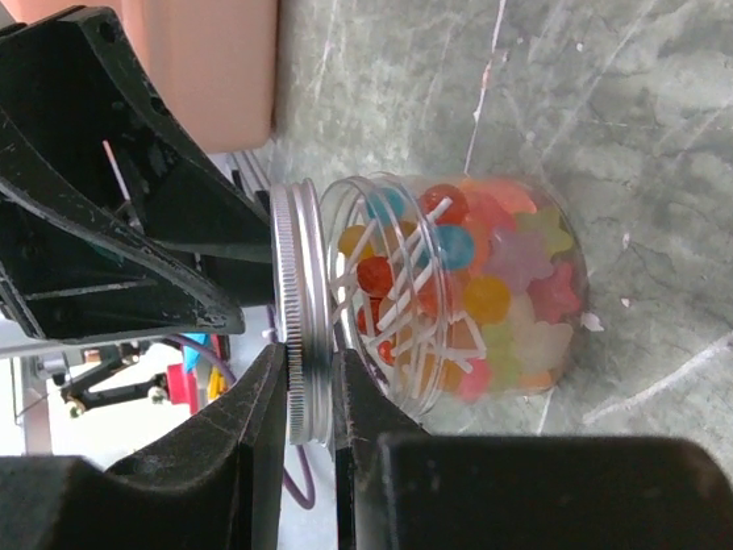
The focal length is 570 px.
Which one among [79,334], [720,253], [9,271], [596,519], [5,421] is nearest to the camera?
[596,519]

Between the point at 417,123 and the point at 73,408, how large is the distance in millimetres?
1368

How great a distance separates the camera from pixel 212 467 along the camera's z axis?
2.70 inches

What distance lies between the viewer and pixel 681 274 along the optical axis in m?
0.147

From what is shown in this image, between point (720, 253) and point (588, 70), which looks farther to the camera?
point (588, 70)

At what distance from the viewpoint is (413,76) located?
0.267 meters

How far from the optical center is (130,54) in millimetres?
229

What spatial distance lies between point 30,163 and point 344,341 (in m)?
0.117

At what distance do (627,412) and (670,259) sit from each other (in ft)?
0.155

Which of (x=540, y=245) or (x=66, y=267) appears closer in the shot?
(x=540, y=245)

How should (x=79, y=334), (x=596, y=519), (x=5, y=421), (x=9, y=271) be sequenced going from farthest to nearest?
1. (x=5, y=421)
2. (x=79, y=334)
3. (x=9, y=271)
4. (x=596, y=519)

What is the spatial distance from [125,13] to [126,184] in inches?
8.51

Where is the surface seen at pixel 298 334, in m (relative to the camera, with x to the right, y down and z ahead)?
(-0.017, 0.015, 0.141)

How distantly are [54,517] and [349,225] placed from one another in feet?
0.488

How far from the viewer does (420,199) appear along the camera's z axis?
0.176 m

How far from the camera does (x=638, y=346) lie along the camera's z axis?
6.36 inches

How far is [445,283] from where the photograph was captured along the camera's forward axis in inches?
6.40

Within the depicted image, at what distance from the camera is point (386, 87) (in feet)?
0.964

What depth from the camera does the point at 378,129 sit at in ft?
1.012

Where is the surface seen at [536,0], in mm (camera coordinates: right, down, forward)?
(54, -88, 186)

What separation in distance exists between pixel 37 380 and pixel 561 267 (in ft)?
3.344

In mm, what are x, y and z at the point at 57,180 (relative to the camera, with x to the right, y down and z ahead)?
(-101, -31, 181)

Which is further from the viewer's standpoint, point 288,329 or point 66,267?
point 66,267
